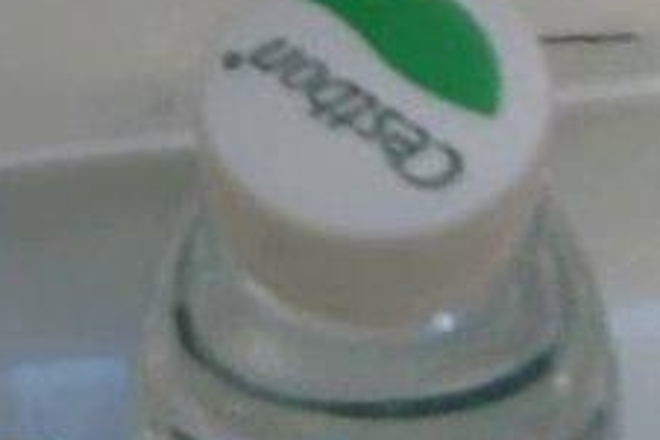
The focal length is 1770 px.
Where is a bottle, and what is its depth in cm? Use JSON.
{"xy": [379, 368], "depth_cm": 17.3}
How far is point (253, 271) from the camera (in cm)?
16.5
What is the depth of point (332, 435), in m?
0.182
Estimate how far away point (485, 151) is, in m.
0.153
